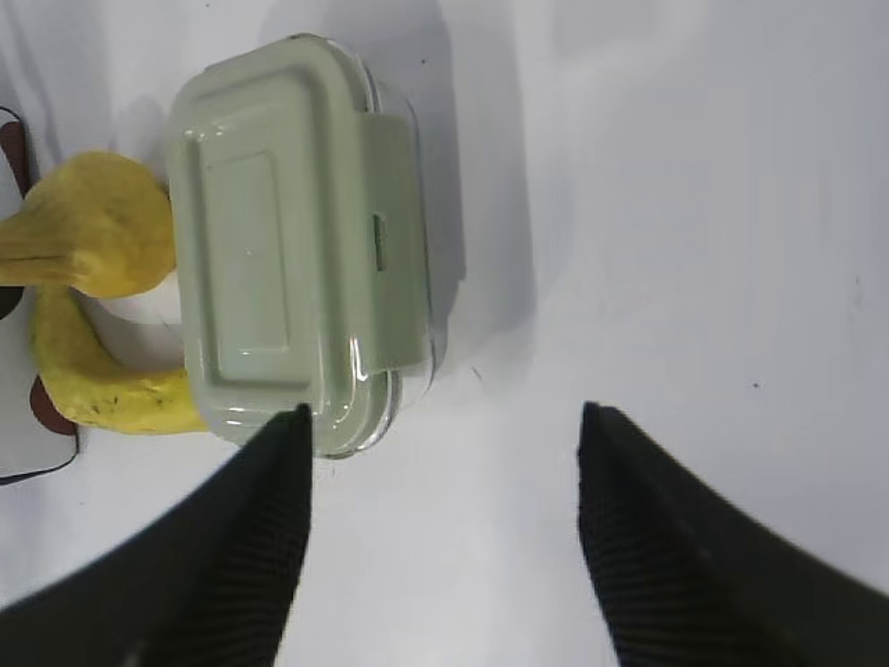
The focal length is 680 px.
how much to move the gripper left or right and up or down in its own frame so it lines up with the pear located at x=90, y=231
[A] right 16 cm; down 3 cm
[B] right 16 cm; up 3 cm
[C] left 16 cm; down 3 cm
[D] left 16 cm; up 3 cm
[C]
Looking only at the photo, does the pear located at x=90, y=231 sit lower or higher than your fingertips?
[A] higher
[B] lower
[A]
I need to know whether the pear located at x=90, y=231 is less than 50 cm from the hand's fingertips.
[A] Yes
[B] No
[A]
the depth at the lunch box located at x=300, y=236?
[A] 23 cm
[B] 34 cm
[A]
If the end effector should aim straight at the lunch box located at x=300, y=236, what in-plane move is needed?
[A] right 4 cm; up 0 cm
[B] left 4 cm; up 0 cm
[B]
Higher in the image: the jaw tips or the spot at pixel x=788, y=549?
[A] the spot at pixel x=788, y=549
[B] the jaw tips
[B]
